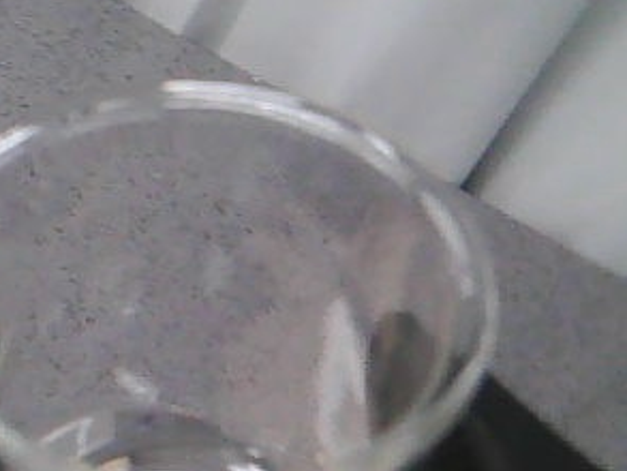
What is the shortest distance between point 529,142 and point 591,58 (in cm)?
6.1

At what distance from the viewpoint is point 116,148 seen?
0.10m

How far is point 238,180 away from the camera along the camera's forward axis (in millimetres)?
108

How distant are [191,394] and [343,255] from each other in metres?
0.04

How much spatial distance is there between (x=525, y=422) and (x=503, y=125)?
52.2 centimetres

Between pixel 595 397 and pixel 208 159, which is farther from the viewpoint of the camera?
pixel 595 397

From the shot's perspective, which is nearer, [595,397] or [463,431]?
[463,431]

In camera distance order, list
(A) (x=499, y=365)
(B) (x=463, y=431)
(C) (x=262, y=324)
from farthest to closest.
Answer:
(A) (x=499, y=365) → (C) (x=262, y=324) → (B) (x=463, y=431)

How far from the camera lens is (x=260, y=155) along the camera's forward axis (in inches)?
4.17

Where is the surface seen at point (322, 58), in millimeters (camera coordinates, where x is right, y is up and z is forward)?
(5, 101, 595)

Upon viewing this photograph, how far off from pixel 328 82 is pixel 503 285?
0.15 m

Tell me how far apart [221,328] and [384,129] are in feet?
1.58

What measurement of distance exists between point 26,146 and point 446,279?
41 millimetres

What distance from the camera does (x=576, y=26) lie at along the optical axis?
556 millimetres

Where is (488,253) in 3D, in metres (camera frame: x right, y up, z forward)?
(0.094, -0.009, 0.589)

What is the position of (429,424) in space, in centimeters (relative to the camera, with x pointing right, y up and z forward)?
(1.0, -1.6, 9.7)

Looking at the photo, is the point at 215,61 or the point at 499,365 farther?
the point at 215,61

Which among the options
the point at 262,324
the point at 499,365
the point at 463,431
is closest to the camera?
the point at 463,431

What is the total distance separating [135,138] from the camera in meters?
0.10

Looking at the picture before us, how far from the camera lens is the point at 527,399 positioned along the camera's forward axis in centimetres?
53.1

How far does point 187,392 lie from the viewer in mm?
141

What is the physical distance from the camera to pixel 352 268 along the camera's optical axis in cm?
11.1

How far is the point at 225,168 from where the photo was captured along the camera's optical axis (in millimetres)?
107
